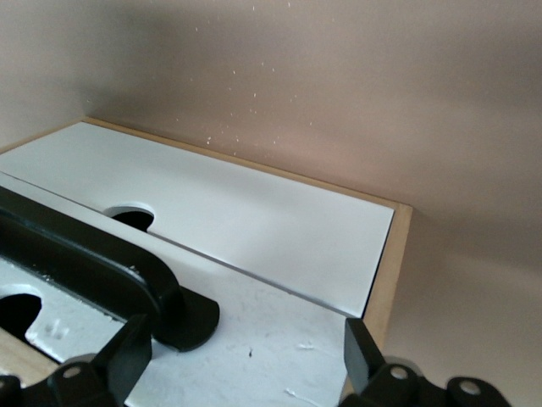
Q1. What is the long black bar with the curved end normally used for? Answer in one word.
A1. Gripping

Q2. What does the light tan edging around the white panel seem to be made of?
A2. Wood or plywood

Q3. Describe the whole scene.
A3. A box-like object with white flat panels and a tan border sits against a plain brownish-grey background. A black curved bar is fixed on one panel, and there are rounded cutouts at the panel edges. Black gripper parts with round fasteners show along the bottom of the view.

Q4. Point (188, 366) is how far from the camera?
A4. Roughly 0.145 m from the viewpoint.

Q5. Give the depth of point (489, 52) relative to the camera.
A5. 0.170 m.

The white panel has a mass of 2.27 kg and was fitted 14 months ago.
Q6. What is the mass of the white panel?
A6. The white panel has a mass of 2.27 kg.

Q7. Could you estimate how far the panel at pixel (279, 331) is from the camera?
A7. It's roughly 0.158 m from the lens.

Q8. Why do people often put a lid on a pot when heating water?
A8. A lid keeps the heat in, so the water boils faster.

